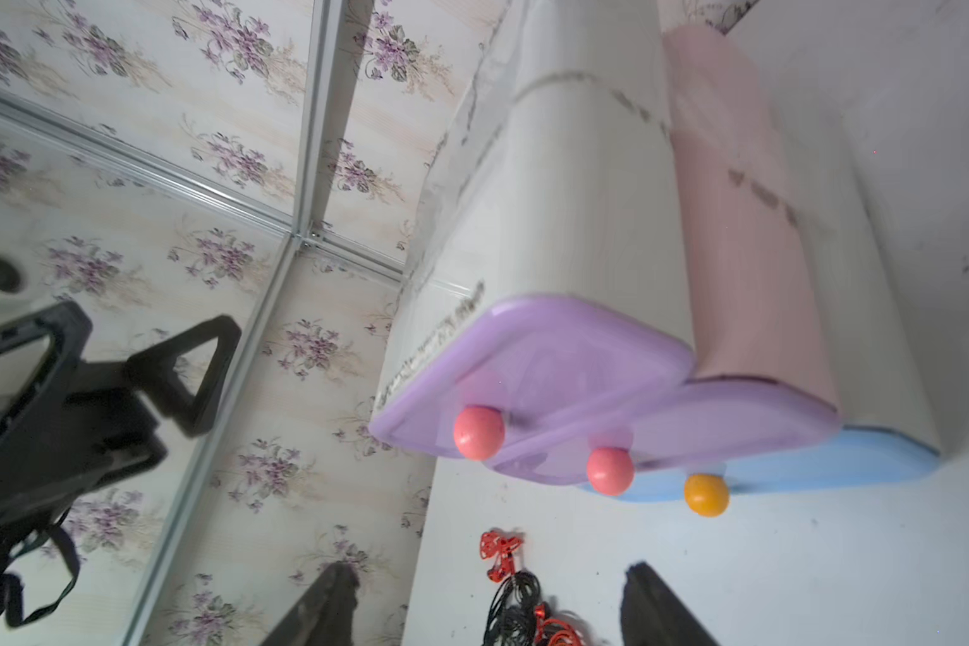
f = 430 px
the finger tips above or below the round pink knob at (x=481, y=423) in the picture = Below.
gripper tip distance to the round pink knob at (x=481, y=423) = 9 centimetres.
